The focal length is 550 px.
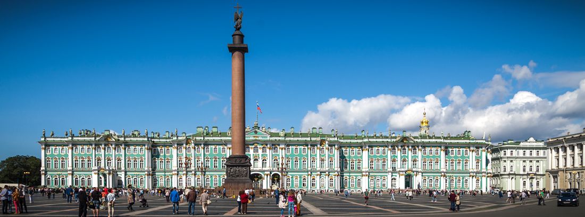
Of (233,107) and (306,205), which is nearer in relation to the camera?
(306,205)

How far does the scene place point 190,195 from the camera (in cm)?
3212

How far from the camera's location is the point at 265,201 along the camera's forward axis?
5212cm

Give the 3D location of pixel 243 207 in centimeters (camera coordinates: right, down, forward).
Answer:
(-301, 602, 3391)

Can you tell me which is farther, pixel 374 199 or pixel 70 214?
pixel 374 199

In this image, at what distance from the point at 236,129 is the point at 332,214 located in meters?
23.3

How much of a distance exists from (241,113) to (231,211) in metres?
21.1

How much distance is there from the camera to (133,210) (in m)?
37.0

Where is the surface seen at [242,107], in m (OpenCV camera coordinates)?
(-5.08, -0.05, 56.56)

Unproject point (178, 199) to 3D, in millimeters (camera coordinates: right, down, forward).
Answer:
(-6968, 5555, 33844)

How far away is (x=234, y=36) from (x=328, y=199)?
2105cm

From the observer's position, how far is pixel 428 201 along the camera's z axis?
61219mm

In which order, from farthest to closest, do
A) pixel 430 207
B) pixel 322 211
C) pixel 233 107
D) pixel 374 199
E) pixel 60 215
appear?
1. pixel 374 199
2. pixel 233 107
3. pixel 430 207
4. pixel 322 211
5. pixel 60 215

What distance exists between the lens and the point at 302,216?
3291 centimetres

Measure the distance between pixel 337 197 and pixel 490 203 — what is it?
25249mm

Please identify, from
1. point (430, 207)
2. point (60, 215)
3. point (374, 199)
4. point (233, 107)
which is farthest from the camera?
point (374, 199)

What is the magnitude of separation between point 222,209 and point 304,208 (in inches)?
288

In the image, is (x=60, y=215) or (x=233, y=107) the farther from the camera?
(x=233, y=107)

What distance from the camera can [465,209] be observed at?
4238 cm

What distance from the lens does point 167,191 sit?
52875 millimetres

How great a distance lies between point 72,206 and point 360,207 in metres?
22.4

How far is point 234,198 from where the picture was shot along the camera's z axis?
5534 centimetres

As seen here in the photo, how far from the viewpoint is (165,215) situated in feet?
107
